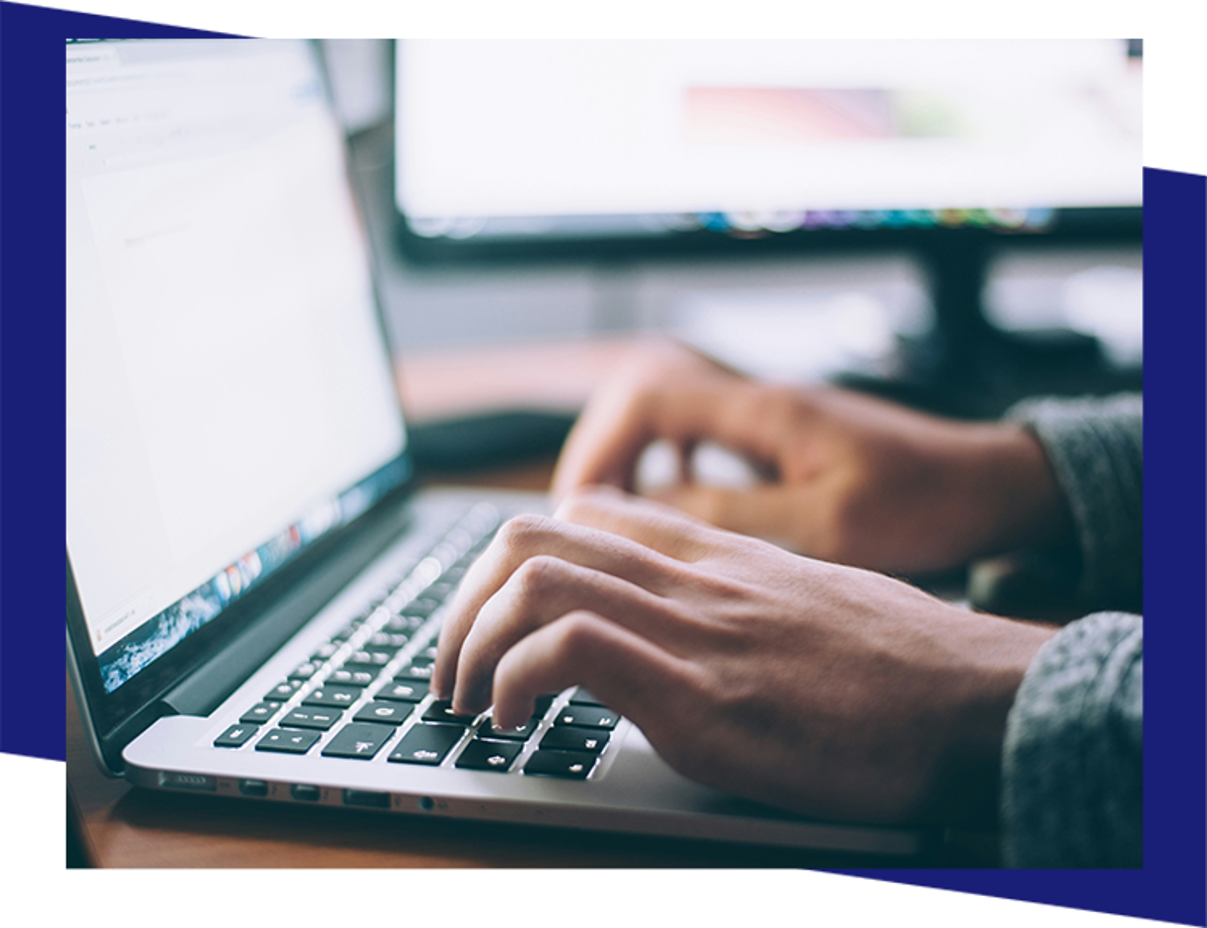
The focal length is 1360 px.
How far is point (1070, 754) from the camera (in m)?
0.360
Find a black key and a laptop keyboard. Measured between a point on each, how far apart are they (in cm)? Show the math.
Black key: at (560, 764), depth ≈ 39.1 cm
Laptop keyboard: at (397, 689), depth ≈ 43.0 cm
Offset across the image ≈ 5.5 cm
Depth offset = 43.0 - 39.1 = 3.9 cm
Distance = √(offset across the image² + depth offset²) = √(5.5² + 3.9²) = 6.7 cm
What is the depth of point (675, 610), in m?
0.394
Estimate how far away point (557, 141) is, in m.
0.747
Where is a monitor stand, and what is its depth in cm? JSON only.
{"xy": [985, 347], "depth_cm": 82.6}
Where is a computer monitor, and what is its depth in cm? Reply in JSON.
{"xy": [789, 147], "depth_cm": 76.5}
